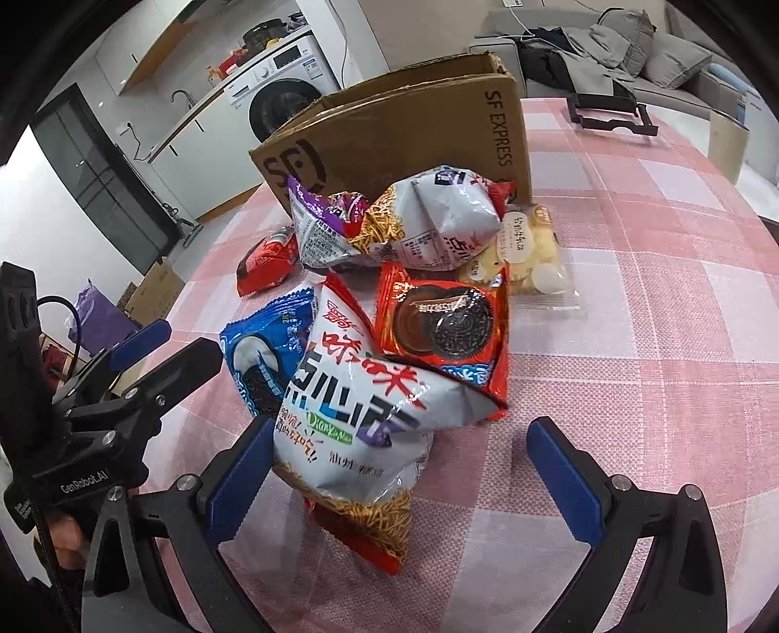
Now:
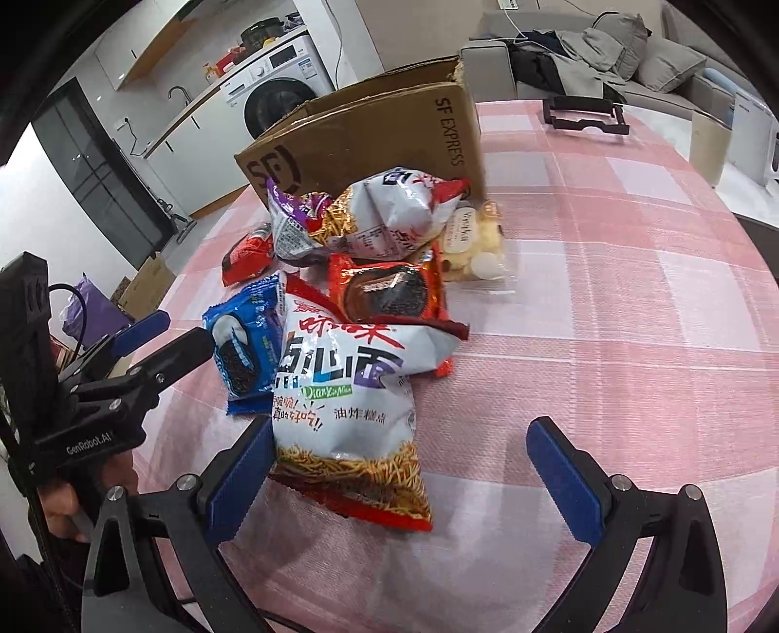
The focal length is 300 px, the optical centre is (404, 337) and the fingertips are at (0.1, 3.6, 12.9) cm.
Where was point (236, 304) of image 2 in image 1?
[263, 323]
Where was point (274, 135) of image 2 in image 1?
[295, 128]
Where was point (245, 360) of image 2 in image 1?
[275, 388]
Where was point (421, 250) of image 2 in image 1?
[475, 259]
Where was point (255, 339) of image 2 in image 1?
[288, 364]
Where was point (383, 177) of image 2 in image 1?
[434, 176]
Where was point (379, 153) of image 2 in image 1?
[418, 149]
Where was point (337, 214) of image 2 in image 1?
[379, 218]
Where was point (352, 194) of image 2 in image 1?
[395, 194]
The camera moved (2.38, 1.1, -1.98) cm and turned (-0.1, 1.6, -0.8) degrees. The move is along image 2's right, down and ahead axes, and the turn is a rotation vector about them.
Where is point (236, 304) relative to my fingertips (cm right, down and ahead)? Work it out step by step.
In image 1: (263, 323)
Lens distortion: too large to triangulate
Depth by eye ≈ 15.3 cm
Right of the camera ≈ -9.7 cm
Down from the camera ≈ -2.0 cm
From the fingertips = (right, down, depth) − fingertips = (-9.7, -2.0, 15.3) − (0.1, 3.6, 12.9) = (-9.8, -5.6, 2.4) cm
Would closing now pinch that exact spot? no
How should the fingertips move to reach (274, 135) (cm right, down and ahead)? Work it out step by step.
In image 1: (295, 128)
Lens distortion: too large to triangulate
Depth by eye ≈ 17.9 cm
Right of the camera ≈ -10.2 cm
Down from the camera ≈ -15.9 cm
From the fingertips = (right, down, depth) − fingertips = (-10.2, -15.9, 17.9) − (0.1, 3.6, 12.9) = (-10.3, -19.5, 5.0) cm
Would closing now pinch that exact spot? no
